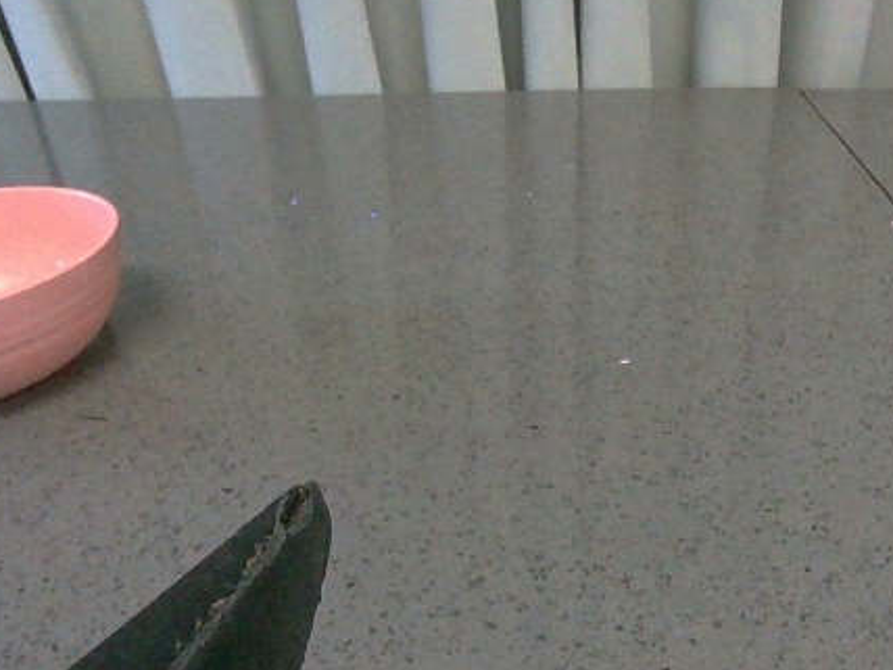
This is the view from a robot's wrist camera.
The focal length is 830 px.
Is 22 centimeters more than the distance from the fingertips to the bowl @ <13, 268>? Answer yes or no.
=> No
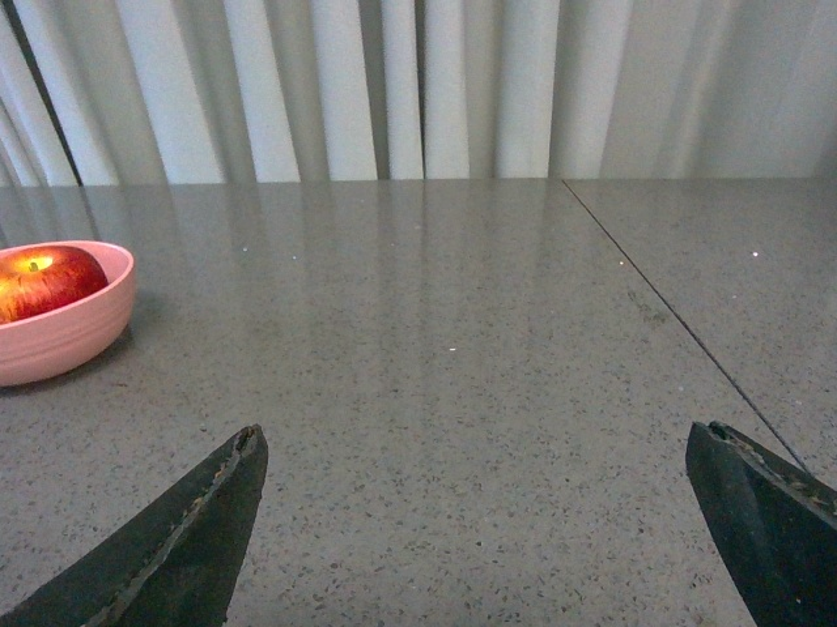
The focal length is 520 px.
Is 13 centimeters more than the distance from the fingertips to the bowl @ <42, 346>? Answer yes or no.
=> No
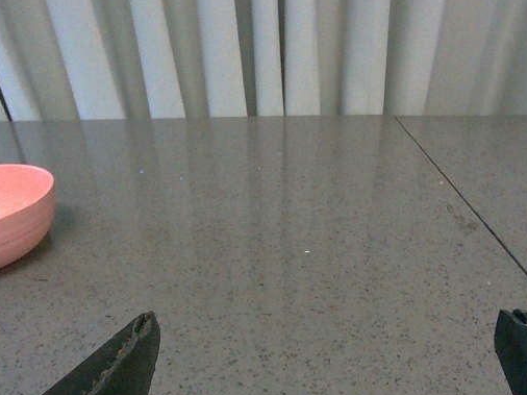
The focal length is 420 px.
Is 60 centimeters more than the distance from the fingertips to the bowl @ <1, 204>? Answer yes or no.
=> Yes
